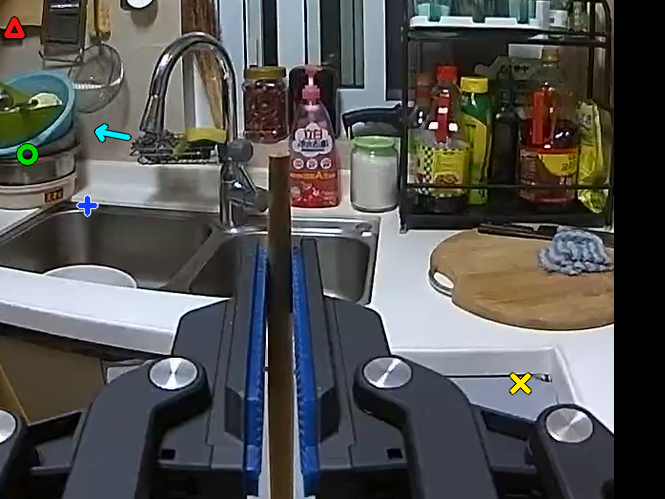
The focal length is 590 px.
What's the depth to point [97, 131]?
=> Seen from the camera, point [97, 131] lies at a depth of 126.7 cm.
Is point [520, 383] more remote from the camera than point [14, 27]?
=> Nope
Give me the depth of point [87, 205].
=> The range from the camera to point [87, 205] is 122.0 cm.
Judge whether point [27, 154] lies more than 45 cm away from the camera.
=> Yep
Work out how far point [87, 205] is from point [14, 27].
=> The straight-line distance between point [87, 205] and point [14, 27] is 46.9 cm.
